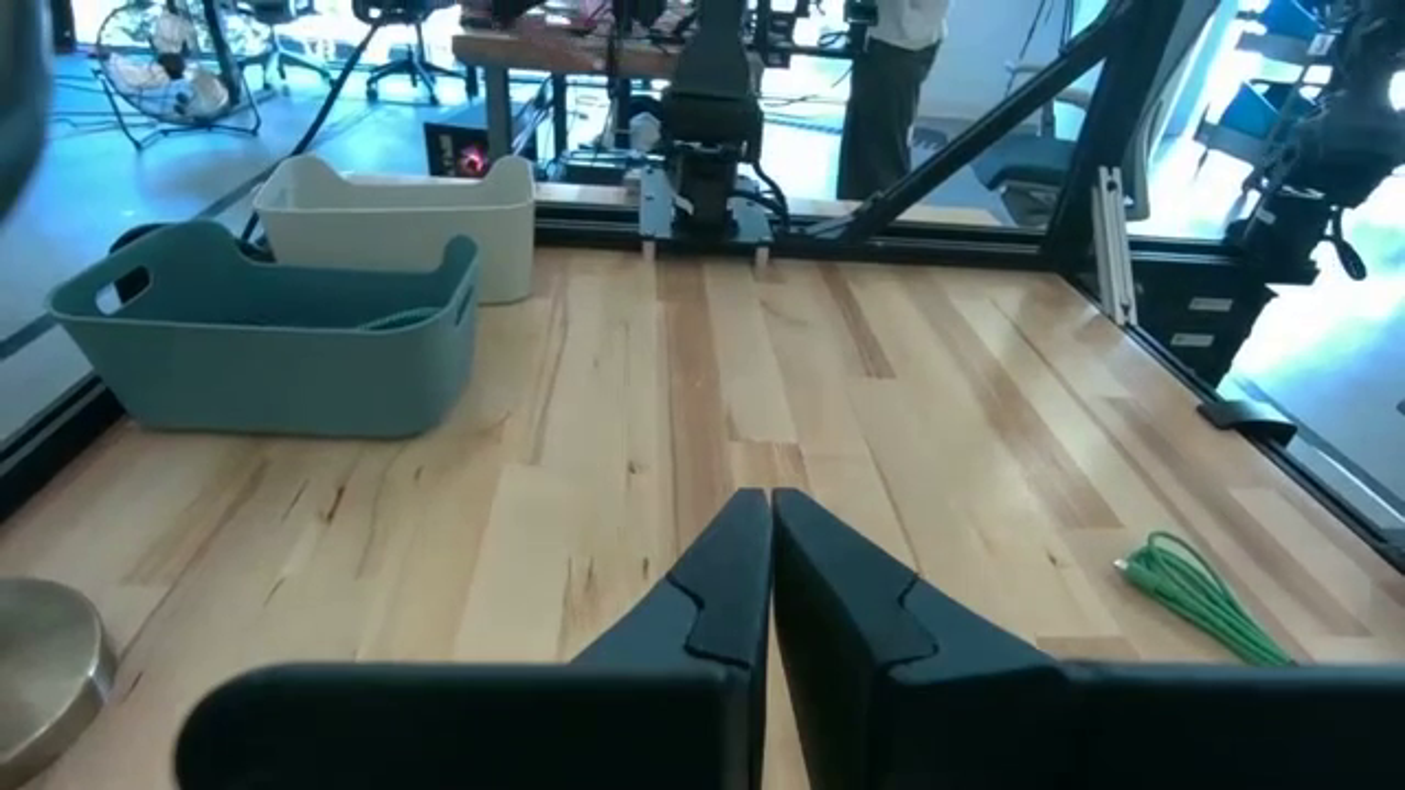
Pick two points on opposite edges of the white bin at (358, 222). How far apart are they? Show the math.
Physical span ≈ 18.0 cm
Edge pixels: (266, 229), (532, 229)
Span in the image = 532 - 266 = 266 px
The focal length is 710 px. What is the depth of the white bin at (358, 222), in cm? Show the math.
Distance = focal length * physical span / span in the image = 710 * 18.0 / 266 = 48.0 cm
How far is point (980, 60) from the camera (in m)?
3.387
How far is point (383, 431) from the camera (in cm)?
41.0
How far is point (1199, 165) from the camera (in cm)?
329.3
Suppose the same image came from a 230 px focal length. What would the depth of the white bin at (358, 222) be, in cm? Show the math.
Distance = focal length * physical span / span in the image = 230 * 18.0 / 266 = 15.6 cm
